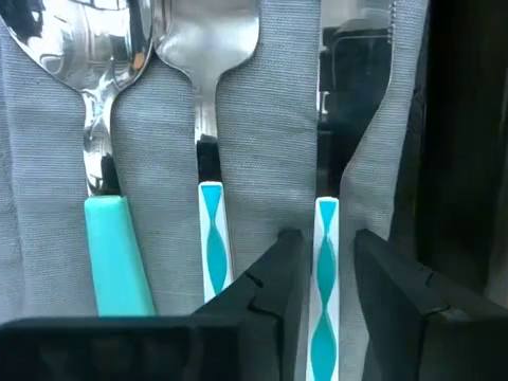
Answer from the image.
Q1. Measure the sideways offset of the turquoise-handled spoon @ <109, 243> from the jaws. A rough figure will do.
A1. 7 cm to the left

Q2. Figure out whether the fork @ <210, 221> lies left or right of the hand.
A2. left

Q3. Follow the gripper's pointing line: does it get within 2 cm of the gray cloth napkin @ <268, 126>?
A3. no

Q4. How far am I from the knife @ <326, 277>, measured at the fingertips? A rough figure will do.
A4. approx. 1 cm

